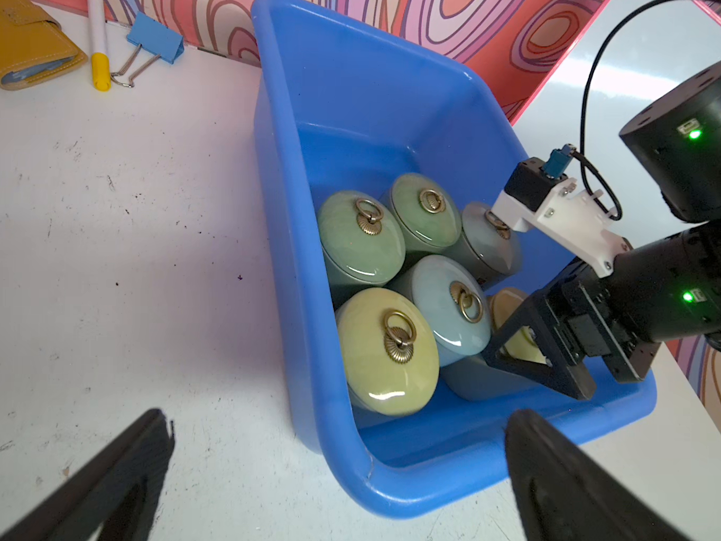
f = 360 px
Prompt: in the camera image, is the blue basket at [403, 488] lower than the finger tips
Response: Yes.

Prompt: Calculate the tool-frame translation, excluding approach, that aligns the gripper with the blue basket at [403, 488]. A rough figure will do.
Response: 0.03 meters to the right and 0.08 meters down.

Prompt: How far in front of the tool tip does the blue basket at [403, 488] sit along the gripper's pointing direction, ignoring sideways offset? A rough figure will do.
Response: Approximately 0.03 meters.

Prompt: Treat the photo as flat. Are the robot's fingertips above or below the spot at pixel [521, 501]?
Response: Above.

